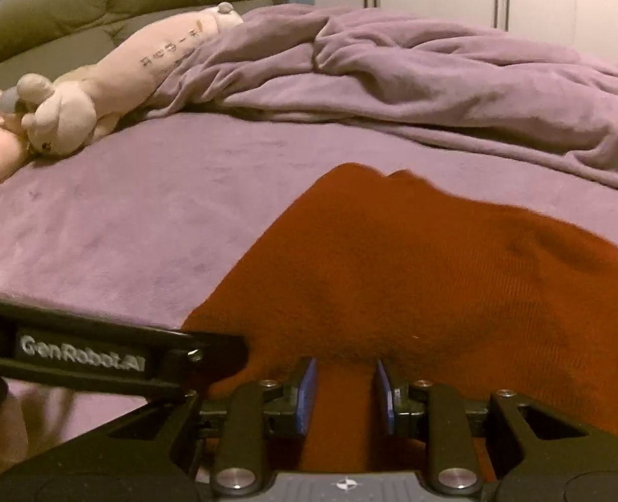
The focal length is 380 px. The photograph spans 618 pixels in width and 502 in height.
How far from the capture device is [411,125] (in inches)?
20.29

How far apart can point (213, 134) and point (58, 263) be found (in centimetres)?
35.3

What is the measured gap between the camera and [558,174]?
0.382 meters

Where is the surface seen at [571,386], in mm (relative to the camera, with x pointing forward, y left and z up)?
(105, -94, -48)

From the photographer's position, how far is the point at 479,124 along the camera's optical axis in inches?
17.97

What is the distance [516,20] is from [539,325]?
2.109m

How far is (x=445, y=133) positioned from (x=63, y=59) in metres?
1.290

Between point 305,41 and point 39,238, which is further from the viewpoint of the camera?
point 305,41

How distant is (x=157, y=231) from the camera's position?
344mm

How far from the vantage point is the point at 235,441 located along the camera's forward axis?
0.221ft

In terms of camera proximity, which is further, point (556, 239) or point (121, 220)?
point (121, 220)

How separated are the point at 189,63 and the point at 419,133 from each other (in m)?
0.549

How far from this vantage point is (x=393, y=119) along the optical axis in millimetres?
520

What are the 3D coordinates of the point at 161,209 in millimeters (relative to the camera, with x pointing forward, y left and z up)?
(382, 159, 46)

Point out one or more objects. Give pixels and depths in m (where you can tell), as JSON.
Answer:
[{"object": "olive headboard", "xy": [89, 5]}, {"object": "crumpled purple duvet", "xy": [468, 85], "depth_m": 0.454}]

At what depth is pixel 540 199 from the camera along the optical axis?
33.2 centimetres

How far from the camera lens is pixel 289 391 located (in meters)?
0.100

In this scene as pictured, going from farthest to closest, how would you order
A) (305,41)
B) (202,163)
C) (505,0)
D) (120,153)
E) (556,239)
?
(505,0) > (305,41) > (120,153) > (202,163) > (556,239)
